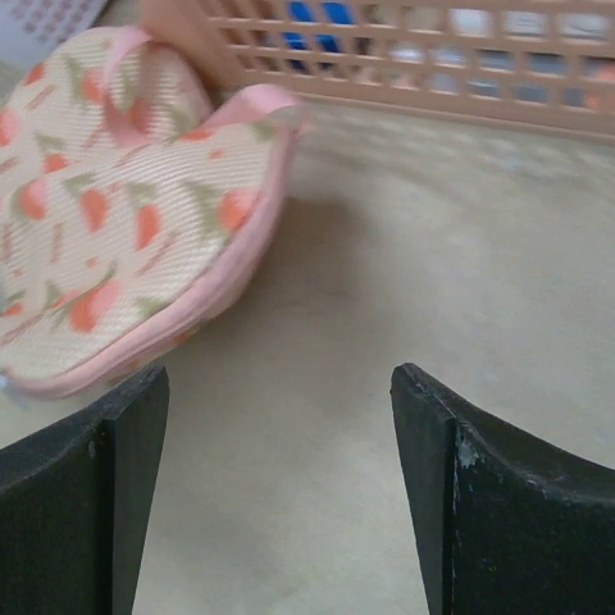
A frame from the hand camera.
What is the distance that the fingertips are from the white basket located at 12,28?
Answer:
Around 36.9cm.
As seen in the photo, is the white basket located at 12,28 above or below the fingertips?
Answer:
Above.
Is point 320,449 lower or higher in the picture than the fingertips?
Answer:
Lower.
